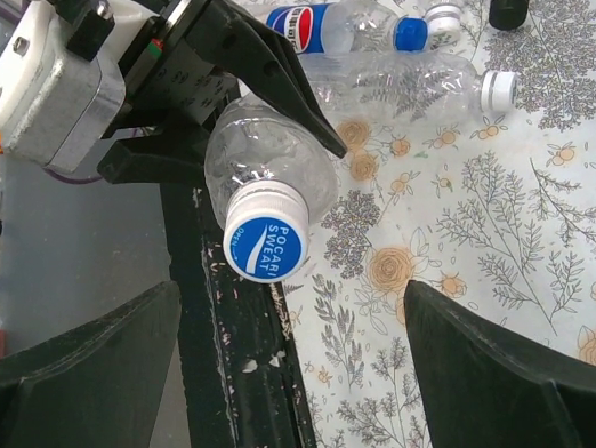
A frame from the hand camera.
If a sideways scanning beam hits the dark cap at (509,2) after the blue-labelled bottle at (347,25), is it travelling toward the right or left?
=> right
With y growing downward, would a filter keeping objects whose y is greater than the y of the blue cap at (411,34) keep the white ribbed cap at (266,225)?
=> yes
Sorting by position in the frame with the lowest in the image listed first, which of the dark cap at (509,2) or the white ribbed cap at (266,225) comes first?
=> the white ribbed cap
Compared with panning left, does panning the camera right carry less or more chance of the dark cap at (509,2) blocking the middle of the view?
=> more
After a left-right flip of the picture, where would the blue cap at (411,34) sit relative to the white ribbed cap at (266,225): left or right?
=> left
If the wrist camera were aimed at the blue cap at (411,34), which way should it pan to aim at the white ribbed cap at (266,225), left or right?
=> left
